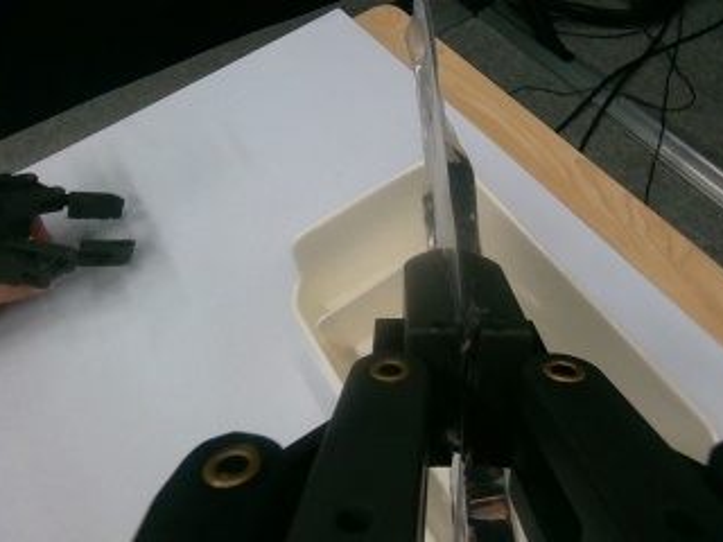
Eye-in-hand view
Prompt: Estimate the camera's range to the surface at (392, 247). (in mm)
Response: 360 millimeters

Prompt: What's the camera's distance to the surface at (317, 50) in mm?
Response: 529 millimeters

Prompt: Tell me if the surface at (507, 258) is farther away than the surface at (168, 53). Reply YES or NO.
Response: NO

Prompt: How far is the surface at (299, 285) from me, looking through this camera in mm?
Response: 335 millimeters

Prompt: What's the z-distance of the surface at (39, 251) from the camera in mm?
Response: 366 millimeters

